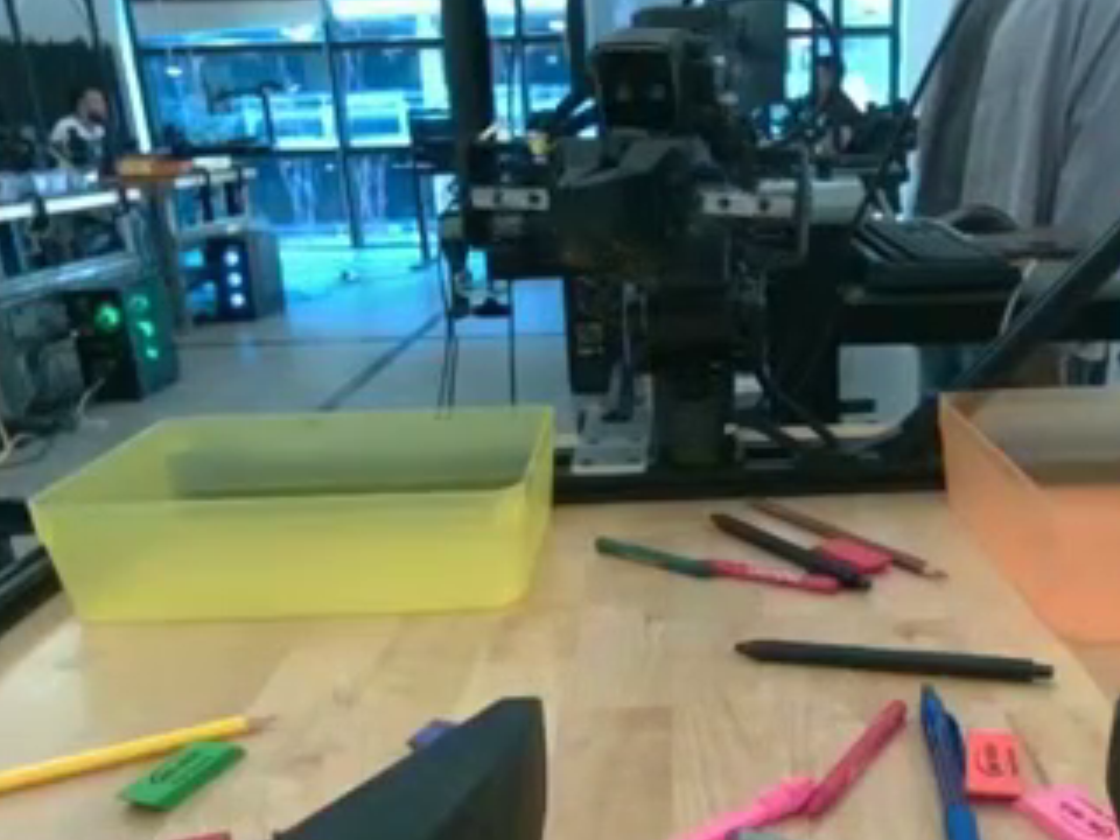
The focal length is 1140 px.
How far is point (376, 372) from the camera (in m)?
4.588
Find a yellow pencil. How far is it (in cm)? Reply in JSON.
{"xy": [8, 778], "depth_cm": 44.5}
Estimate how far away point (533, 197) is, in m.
0.594
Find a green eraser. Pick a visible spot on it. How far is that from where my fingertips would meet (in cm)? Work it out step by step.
Where the fingertips would meet: pixel (838, 754), depth ≈ 11.0 cm
Green eraser: pixel (190, 768), depth ≈ 44.7 cm
Forward = object depth − fingertip depth = 44.7 − 11.0 = 33.7 cm
Right of the fingertips ≈ -22.5 cm
Down from the fingertips ≈ 6.5 cm
Distance = √(forward² + right² + down²) = √(33.7² + (-22.5)² + 6.5²) = 41.0 cm
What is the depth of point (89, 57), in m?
4.548
